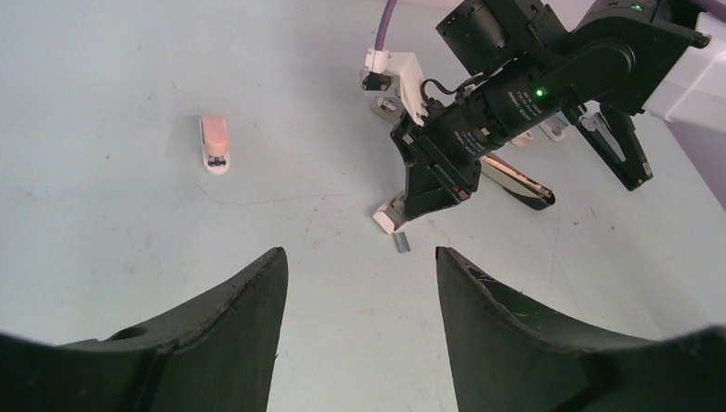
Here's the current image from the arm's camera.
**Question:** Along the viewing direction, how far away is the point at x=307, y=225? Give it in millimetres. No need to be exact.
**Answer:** 442 millimetres

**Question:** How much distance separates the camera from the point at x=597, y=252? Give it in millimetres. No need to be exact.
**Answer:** 558 millimetres

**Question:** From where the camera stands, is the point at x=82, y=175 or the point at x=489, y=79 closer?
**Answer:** The point at x=489, y=79

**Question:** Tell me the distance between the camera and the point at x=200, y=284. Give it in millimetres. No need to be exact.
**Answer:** 378 millimetres

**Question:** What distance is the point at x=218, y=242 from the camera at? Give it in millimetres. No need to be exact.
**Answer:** 403 millimetres

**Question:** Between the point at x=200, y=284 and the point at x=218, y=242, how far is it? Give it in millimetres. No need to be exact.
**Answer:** 46 millimetres

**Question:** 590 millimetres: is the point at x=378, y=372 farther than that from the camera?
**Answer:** Nope

